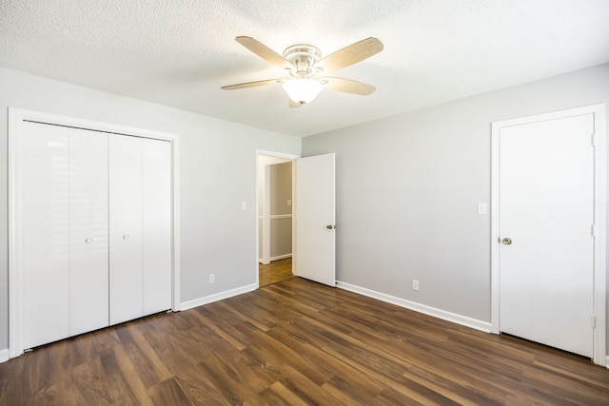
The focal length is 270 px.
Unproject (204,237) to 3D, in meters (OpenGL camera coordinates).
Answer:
(-1.25, -0.43, -3.31)

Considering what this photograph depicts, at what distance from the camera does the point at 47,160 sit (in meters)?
2.32

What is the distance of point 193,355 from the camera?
7.29 feet

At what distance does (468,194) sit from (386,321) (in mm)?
1586

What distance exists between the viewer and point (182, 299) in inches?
123

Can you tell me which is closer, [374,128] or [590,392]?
[590,392]

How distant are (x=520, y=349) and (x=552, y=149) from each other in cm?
174

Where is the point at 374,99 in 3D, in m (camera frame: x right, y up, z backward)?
(0.74, 1.09, -2.80)

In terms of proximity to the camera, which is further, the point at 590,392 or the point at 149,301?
the point at 149,301

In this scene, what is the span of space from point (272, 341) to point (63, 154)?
8.33 feet

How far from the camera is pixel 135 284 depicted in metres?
2.84

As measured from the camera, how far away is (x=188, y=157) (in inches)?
125

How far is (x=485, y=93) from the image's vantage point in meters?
2.62

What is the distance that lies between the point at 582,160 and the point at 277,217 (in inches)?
176

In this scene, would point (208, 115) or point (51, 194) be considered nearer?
point (51, 194)

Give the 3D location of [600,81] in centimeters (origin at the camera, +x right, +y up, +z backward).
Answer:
(233, 96, -209)

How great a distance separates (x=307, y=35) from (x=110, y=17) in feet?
3.76

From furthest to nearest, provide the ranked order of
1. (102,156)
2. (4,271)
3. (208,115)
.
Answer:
(208,115) → (102,156) → (4,271)

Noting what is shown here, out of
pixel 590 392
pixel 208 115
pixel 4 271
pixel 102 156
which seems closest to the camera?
pixel 590 392

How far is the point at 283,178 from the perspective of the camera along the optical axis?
571 cm

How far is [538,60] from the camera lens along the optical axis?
2014 mm

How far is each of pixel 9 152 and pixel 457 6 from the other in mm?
3352

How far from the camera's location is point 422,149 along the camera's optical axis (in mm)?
3078
